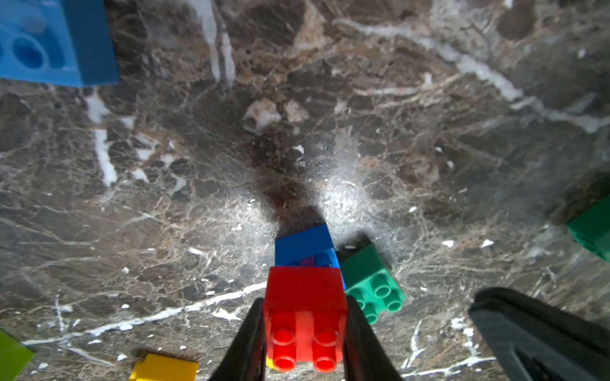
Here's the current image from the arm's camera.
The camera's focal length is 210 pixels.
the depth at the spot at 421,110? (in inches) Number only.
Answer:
3.9
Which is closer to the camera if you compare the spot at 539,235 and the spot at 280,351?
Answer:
spot at 280,351
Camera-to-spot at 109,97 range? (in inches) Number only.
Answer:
3.4
